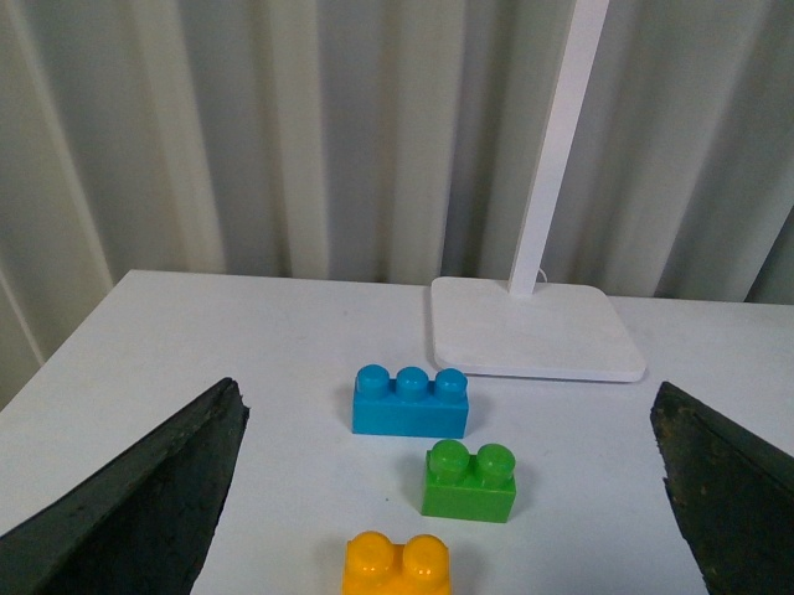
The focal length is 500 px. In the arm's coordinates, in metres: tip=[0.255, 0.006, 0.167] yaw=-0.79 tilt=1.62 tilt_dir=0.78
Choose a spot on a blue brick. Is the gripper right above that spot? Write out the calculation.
Blue brick: pixel (403, 405)
Going straight down, the gripper lands: below the picture
Gap right in the picture ≈ 0.001 m
Gap up in the picture ≈ 0.238 m
Picture right, in the arm's axes = (cos(yaw), sin(yaw)) = (cos(-0.79), sin(-0.79)) = (0.704, -0.710)
Picture up, in the arm's axes = (-sin(yaw), cos(yaw)) = (0.710, 0.704)
Move = gap right × picture right + gap up × picture up = 0.001 × (0.704, -0.710) + 0.238 × (0.710, 0.704) = (0.170, 0.167) m
Goal = tip + move = (0.255, 0.006) + (0.170, 0.167) = (0.425, 0.173) m
Distance to move = √(0.170² + 0.167²) = 0.238 m
Lined up (within 0.02 m)? 0.238 ≥ 0.02, so no
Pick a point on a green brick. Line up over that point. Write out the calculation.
Green brick: pixel (467, 486)
Going straight down, the gripper lands: below the picture
Gap right in the picture ≈ 0.044 m
Gap up in the picture ≈ 0.167 m
Picture right, in the arm's axes = (cos(yaw), sin(yaw)) = (cos(-0.79), sin(-0.79)) = (0.704, -0.710)
Picture up, in the arm's axes = (-sin(yaw), cos(yaw)) = (0.710, 0.704)
Move = gap right × picture right + gap up × picture up = 0.044 × (0.704, -0.710) + 0.167 × (0.710, 0.704) = (0.150, 0.086) m
Goal = tip + move = (0.255, 0.006) + (0.150, 0.086) = (0.405, 0.092) m
Distance to move = √(0.150² + 0.086²) = 0.173 m
Lined up before moving (within 0.02 m)? 0.173 ≥ 0.02, so no
